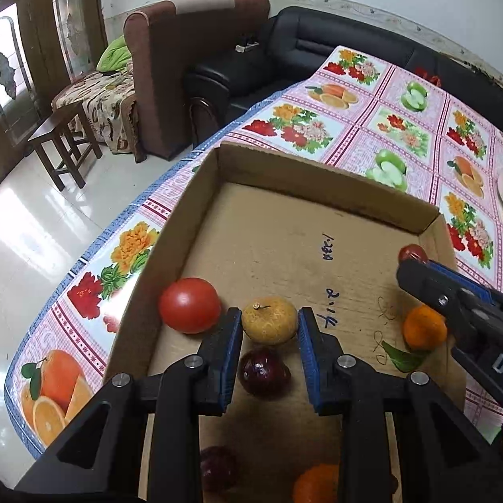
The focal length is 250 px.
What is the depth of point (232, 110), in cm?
101.2
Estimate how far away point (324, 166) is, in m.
0.181
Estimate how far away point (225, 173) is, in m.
0.200
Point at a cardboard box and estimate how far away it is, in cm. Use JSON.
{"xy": [251, 223], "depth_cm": 18.9}
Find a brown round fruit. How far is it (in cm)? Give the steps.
Position in the image: (269, 320)
Edge pixels: (241, 320), (297, 320)
Apparent size = 297 - 241 = 56 px
Real size ≈ 2.6 cm
Distance = focal length × real size / apparent size = 250 × 2.6 / 56 = 11.6 cm
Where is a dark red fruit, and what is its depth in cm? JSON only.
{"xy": [264, 376], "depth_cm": 11.4}
